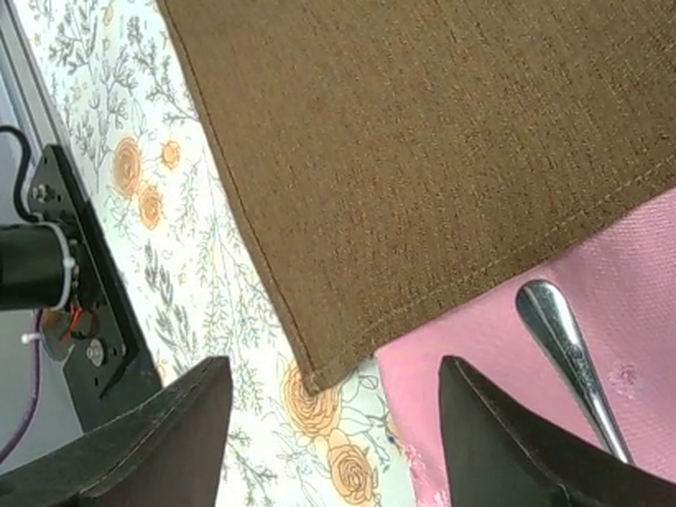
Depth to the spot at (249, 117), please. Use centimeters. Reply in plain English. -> The range from the camera to the spot at (249, 117) is 33.2 cm.
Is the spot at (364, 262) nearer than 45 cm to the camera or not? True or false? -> True.
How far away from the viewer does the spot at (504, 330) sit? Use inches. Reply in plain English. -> The spot at (504, 330) lies at roughly 8.8 in from the camera.
